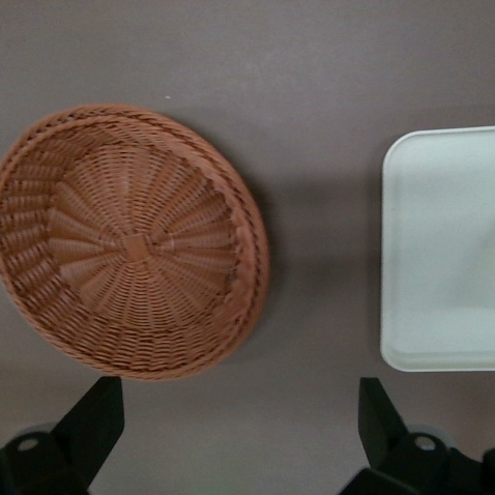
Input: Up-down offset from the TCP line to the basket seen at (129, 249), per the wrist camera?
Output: Up 1.0 centimetres.
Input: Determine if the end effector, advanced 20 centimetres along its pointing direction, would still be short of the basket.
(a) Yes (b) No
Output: (a)
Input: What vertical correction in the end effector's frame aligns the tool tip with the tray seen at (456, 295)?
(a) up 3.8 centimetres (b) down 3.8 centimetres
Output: (b)
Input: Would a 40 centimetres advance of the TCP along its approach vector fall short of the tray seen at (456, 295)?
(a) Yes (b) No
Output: (b)
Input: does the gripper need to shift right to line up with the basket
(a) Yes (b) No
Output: (b)
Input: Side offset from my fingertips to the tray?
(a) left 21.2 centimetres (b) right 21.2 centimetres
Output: (b)
